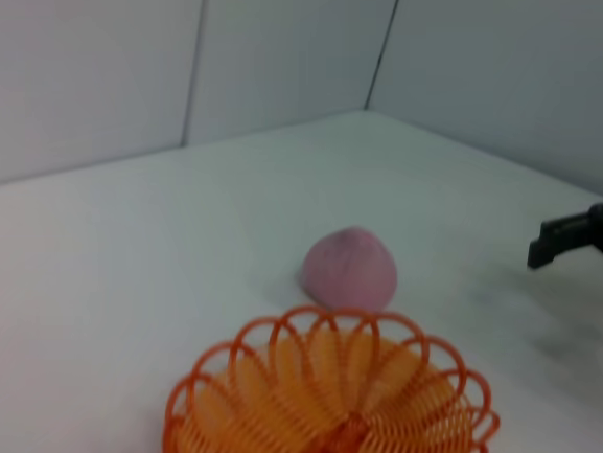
Roughly how far is the spot at pixel (539,204) from the basket @ (330,409) in the actual scene? Report lengths in millimeters. Digits only.
475
What is the distance between the camera and the peach @ (349,270)? Report lengths in millimeters. Digits only.
407
Quick one: depth of the basket @ (330,409)? Report lengths in millimeters. Digits only.
327
camera to the spot at pixel (116,220) distance pls
Report lengths in millimeters. Digits only.
470
Depth to the spot at pixel (304,221), please. Report lengths in millimeters. Digits only.
541
What's the distance to the spot at pixel (366,175) from the camera position? Report lengths in millimeters. Digits only.
675
